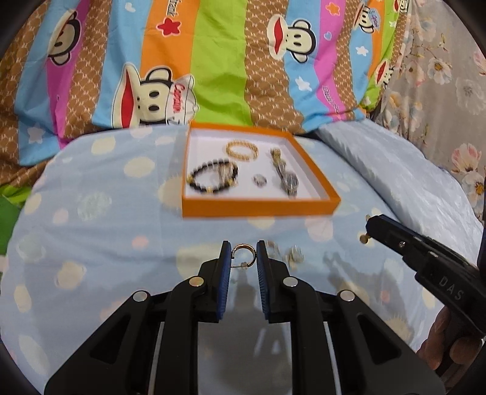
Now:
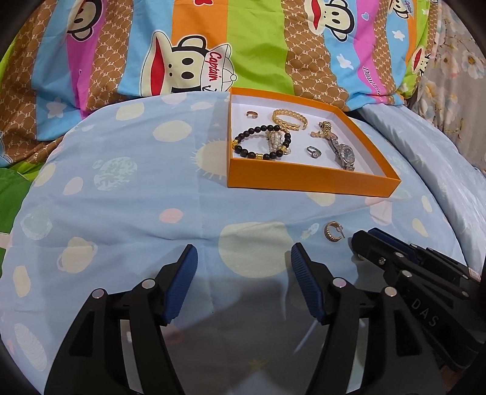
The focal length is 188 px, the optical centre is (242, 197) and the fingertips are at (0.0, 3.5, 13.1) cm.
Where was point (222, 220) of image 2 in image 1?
[178, 244]
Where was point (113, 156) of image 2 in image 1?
[91, 191]
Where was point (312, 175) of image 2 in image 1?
[252, 204]
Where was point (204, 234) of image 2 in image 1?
[165, 255]
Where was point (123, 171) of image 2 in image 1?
[100, 205]
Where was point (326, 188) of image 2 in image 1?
[267, 213]
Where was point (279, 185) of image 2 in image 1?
[224, 214]
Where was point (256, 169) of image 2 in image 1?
[204, 203]
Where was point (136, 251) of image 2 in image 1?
[115, 270]
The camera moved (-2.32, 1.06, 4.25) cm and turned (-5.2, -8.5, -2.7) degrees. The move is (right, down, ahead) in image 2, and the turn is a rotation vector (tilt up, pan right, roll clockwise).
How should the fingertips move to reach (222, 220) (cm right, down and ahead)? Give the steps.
Match in image 1: (178, 244)
Lens distortion: too large to triangulate
Estimated depth: about 14.2 cm
Right of the camera = (x - centre x) * depth / focal length = (222 - 242) * 14.2 / 188 = -1.5 cm
Down from the camera = (y - centre y) * depth / focal length = (220 - 197) * 14.2 / 188 = 1.7 cm
Offset = (right, down, depth) - fingertips = (-1.5, 1.7, 14.2) - (0.0, 3.5, 13.1) = (-1.5, -1.8, 1.1) cm
Between the fingers? no
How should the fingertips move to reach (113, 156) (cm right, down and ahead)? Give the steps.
Match in image 1: (91, 191)
Lens distortion: too large to triangulate
Estimated depth: about 17.3 cm
Right of the camera: about -14.8 cm
Down from the camera: about -4.6 cm
Offset = (right, down, depth) - fingertips = (-14.8, -4.6, 17.3) - (0.0, 3.5, 13.1) = (-14.8, -8.1, 4.2) cm
Between the fingers? no
